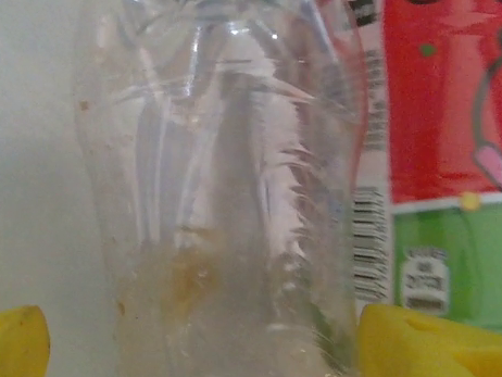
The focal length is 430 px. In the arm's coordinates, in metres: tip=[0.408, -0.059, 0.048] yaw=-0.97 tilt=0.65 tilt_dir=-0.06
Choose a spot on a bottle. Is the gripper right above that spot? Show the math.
Bottle: at (220, 87)
Where the gripper would land: (196, 324)
Offset right in the image ≈ 0.009 m
Offset up in the image ≈ 0.056 m
Image right, in the arm's axes = (cos(yaw), sin(yaw)) = (cos(-0.97), sin(-0.97)) = (0.565, -0.825)
Image up, in the arm's axes = (-sin(yaw), cos(yaw)) = (0.825, 0.565)
Move = offset right * image right + offset up * image up = 0.009 * (0.565, -0.825) + 0.056 * (0.825, 0.565) = (0.051, 0.024) m
New position = tip + move = (0.408, -0.059) + (0.051, 0.024) = (0.459, -0.035) m
Length of the move = sqrt(0.051^2 + 0.024^2) = 0.056 m
Lined up (within 0.02 m)? 0.056 >= 0.02, so no
